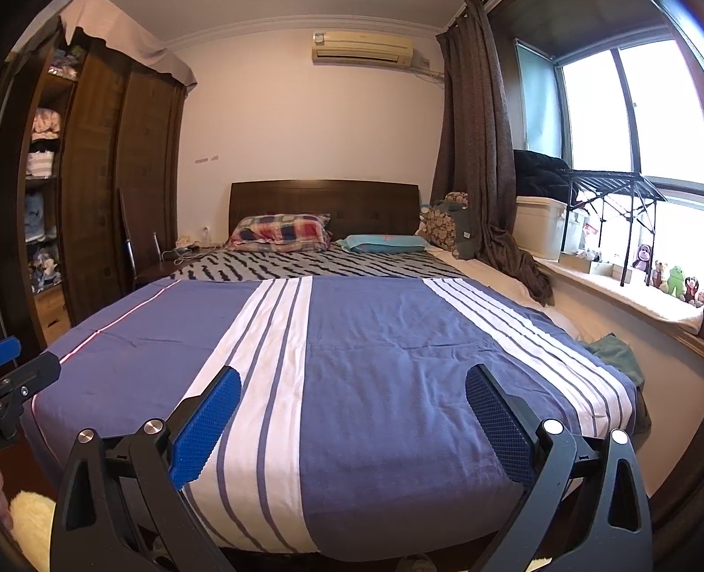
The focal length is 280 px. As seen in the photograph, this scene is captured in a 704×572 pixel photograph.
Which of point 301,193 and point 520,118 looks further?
point 301,193

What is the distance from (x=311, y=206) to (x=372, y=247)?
0.637 metres

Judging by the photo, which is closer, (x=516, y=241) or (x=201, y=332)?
(x=201, y=332)

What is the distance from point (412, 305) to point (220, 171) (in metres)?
1.957

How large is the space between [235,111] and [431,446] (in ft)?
8.152

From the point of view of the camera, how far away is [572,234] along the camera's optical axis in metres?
1.095

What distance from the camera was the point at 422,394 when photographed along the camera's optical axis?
1.327 feet

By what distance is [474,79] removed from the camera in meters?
1.285

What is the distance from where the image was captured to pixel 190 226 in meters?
2.052

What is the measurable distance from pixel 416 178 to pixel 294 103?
117.3 cm

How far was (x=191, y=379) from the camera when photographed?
1.368 feet

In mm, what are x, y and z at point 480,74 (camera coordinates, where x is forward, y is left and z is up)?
(1194, -781, 1294)

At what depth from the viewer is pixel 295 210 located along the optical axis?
2.023 metres

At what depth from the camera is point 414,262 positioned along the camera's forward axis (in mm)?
1498

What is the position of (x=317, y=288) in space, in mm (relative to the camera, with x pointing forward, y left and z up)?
(977, 122, -8)

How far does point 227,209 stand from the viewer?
2043 mm

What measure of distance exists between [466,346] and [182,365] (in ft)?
1.987

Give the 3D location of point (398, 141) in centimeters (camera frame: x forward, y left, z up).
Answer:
(200.9, -37.4, 115.7)

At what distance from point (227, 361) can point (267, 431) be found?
0.222 meters

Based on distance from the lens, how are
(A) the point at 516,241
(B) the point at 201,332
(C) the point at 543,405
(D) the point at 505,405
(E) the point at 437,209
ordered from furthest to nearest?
1. (E) the point at 437,209
2. (A) the point at 516,241
3. (B) the point at 201,332
4. (C) the point at 543,405
5. (D) the point at 505,405

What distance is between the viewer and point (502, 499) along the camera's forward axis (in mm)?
245

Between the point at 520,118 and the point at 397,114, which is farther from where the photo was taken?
the point at 397,114

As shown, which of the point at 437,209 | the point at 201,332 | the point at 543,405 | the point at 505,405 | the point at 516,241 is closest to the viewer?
the point at 505,405
